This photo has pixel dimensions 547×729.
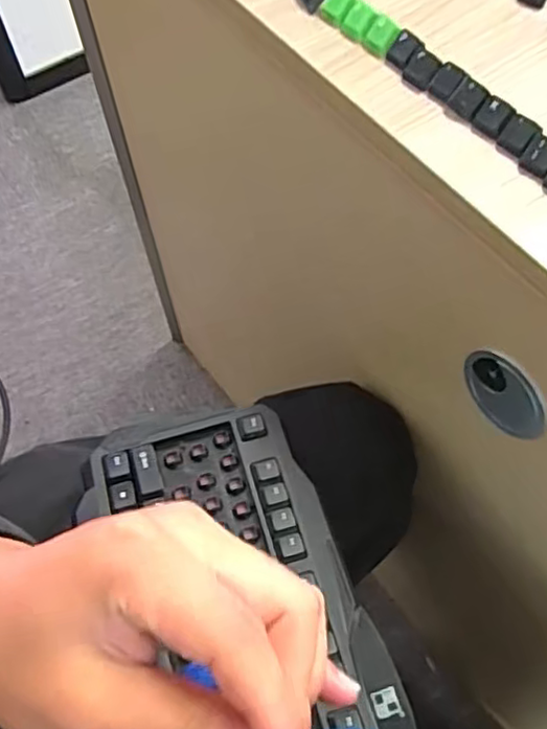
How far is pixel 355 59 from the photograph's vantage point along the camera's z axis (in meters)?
0.403

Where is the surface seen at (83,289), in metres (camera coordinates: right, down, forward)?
(-0.352, -0.136, 1.281)

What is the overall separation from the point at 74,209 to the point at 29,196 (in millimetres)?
111

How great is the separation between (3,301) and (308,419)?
85.8 cm

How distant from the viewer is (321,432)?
0.615 metres

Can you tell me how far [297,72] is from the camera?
1.398 ft

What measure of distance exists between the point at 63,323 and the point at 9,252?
0.218 metres

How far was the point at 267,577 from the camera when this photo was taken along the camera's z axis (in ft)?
0.675

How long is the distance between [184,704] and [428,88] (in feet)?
1.107

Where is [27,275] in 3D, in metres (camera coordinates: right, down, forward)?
(-0.465, -0.164, 1.315)

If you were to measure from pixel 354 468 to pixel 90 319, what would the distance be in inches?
30.57

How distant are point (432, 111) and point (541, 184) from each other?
2.99 inches

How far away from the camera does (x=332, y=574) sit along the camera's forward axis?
16.92 inches

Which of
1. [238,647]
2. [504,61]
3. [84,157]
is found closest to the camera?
[238,647]

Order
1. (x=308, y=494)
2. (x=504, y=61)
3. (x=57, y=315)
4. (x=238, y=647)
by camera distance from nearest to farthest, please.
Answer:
(x=238, y=647) → (x=504, y=61) → (x=308, y=494) → (x=57, y=315)

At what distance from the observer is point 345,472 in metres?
0.606

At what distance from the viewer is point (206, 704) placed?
0.625 ft

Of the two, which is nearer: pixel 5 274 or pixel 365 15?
pixel 365 15

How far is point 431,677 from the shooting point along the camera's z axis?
3.030 feet

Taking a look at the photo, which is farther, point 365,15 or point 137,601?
point 365,15

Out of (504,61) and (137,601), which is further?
(504,61)

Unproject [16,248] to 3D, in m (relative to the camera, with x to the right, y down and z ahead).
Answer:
(-0.498, -0.221, 1.352)

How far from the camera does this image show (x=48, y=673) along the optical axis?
0.624ft
